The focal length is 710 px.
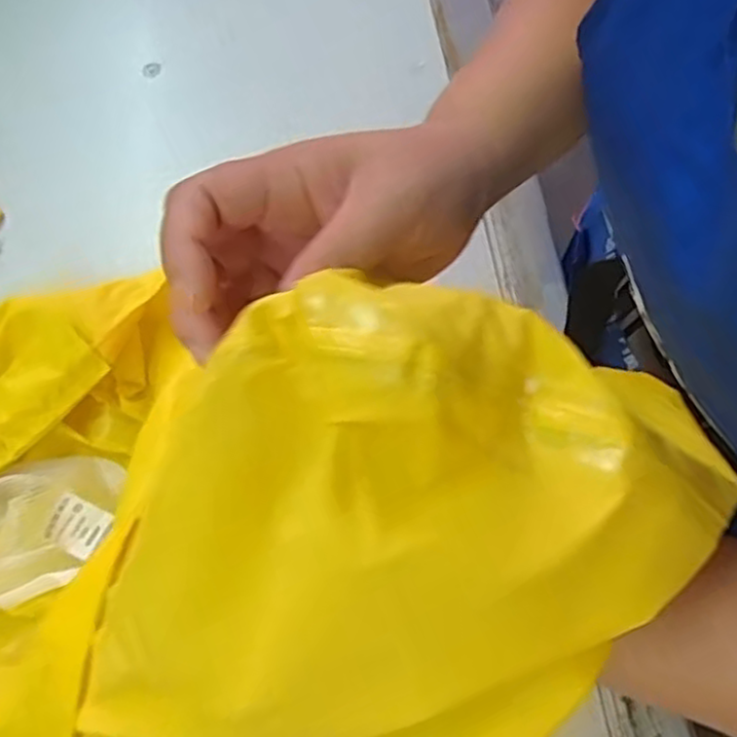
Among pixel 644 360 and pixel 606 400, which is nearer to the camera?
pixel 606 400

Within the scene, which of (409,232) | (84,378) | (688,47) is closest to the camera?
(688,47)

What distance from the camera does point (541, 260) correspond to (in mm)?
516

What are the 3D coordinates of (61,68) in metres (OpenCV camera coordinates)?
(-0.257, -0.253, 0.604)

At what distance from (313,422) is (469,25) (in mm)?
507

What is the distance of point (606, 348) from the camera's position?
38.9 cm

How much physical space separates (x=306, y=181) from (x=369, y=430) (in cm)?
9.5

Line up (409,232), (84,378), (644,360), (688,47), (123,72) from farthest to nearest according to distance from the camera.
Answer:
1. (123,72)
2. (84,378)
3. (644,360)
4. (409,232)
5. (688,47)

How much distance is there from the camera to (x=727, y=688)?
23.5cm

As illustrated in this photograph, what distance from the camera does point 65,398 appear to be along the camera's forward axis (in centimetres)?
47.3

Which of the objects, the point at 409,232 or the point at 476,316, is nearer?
the point at 476,316

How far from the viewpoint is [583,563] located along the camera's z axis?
19.9cm

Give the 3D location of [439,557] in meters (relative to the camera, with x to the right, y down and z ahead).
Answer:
(0.020, 0.050, 0.198)

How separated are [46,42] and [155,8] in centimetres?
9.5

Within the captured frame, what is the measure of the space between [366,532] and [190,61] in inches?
21.28

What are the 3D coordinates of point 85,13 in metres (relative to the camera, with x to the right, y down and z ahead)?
(-0.247, -0.312, 0.622)

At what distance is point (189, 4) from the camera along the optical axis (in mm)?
622

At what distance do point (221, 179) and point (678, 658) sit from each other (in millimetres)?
220

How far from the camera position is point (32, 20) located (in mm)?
622

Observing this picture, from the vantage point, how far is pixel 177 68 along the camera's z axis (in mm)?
611

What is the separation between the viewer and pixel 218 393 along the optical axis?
0.712ft

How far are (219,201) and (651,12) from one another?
148 mm

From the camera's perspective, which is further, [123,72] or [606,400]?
[123,72]
